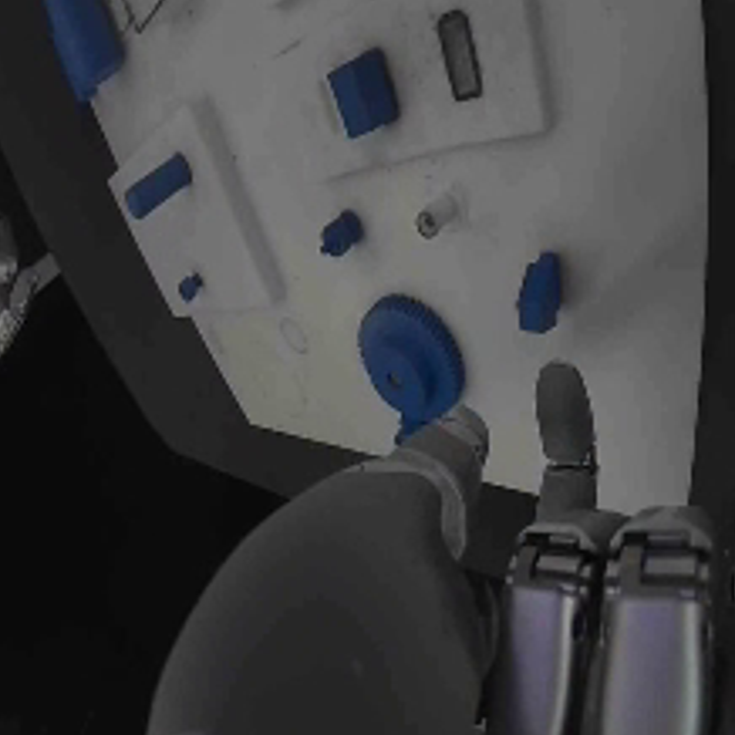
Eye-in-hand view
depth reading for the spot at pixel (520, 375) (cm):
21.2
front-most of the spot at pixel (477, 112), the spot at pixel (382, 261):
spot at pixel (477, 112)
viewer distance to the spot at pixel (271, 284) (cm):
28.6
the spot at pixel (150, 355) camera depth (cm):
56.4
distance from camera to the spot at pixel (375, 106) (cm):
16.1
